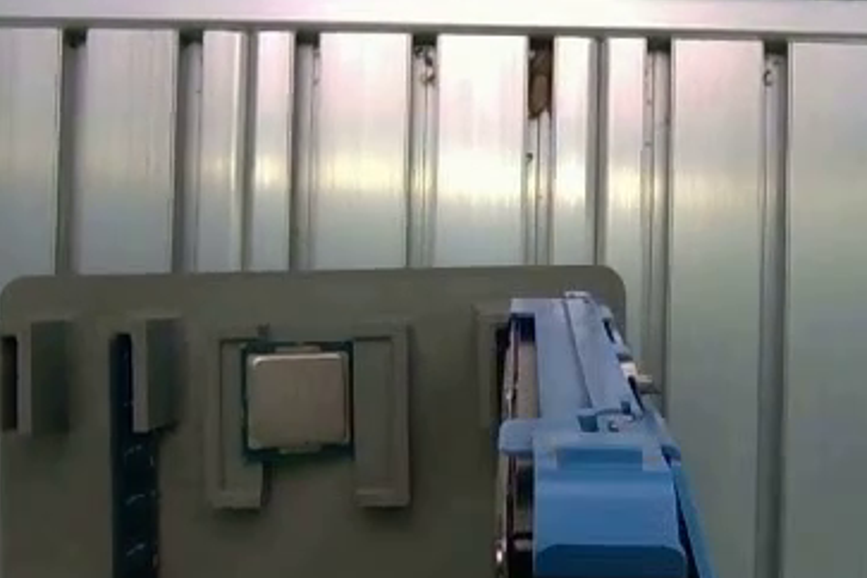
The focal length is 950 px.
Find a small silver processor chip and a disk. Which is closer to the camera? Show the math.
Small silver processor chip: pixel (294, 400), depth ≈ 30.3 cm
Disk: pixel (588, 505), depth ≈ 11.1 cm
Depths: 11.1 < 30.3
Closer to the camera: disk
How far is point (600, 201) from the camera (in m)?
0.323
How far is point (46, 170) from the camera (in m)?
0.323
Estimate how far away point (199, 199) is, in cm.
32.3
